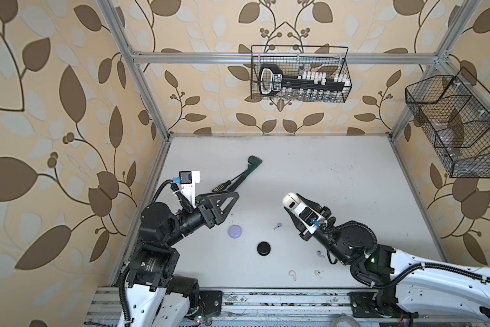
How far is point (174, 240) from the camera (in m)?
0.543
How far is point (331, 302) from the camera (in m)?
0.762
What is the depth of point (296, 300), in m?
0.764
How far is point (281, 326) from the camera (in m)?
0.719
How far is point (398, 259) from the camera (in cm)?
52.9
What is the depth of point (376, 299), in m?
0.734
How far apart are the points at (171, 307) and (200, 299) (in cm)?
16.8
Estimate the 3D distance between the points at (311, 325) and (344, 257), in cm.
32.1
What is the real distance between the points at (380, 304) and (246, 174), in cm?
66.3
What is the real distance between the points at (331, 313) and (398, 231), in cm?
40.2
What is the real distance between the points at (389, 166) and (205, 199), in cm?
88.6
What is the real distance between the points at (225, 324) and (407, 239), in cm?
70.4
